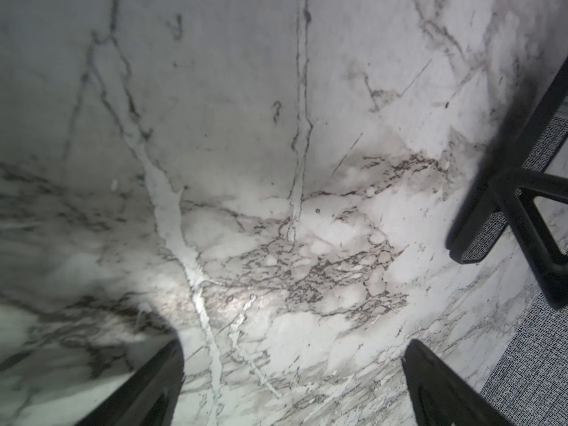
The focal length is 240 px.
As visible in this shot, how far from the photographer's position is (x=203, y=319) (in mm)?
97

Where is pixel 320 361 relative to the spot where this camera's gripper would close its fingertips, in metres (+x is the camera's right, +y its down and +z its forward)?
(0.021, 0.036, 0.058)

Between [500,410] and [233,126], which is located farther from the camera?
[500,410]

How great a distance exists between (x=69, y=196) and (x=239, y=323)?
76mm

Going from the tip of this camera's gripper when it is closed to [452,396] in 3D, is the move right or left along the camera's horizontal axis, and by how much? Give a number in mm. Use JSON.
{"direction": "right", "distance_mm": 45}

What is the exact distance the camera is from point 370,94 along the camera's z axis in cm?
10.0

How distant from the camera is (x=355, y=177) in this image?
11.2 centimetres

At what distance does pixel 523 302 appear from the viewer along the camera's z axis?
430 millimetres

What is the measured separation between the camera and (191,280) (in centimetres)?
8.9

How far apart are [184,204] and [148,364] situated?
5.4cm

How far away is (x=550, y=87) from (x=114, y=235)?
0.236 meters

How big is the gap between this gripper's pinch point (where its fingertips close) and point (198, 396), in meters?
0.053

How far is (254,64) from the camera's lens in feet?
0.247

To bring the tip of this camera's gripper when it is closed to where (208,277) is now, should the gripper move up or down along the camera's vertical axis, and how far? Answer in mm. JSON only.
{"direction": "up", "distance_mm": 30}

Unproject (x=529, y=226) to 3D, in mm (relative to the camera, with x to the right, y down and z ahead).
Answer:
(146, 7, 136)

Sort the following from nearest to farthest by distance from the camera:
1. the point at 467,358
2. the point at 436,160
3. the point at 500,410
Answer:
the point at 436,160 → the point at 467,358 → the point at 500,410

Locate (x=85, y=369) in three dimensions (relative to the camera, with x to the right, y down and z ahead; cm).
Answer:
(-6.7, 4.9, 8.1)

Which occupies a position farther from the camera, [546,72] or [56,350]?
[546,72]

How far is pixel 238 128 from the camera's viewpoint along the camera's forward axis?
0.079 meters

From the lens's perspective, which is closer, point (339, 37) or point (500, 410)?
point (339, 37)

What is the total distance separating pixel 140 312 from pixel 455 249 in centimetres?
20.7

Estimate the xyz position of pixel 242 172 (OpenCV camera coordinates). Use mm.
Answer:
(-14, -13, 85)

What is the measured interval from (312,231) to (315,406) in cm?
13.5

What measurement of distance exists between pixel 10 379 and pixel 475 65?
227 millimetres

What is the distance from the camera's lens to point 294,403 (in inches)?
6.01

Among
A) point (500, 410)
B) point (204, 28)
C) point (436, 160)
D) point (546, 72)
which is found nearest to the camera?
point (204, 28)

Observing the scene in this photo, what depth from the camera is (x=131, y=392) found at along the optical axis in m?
0.074
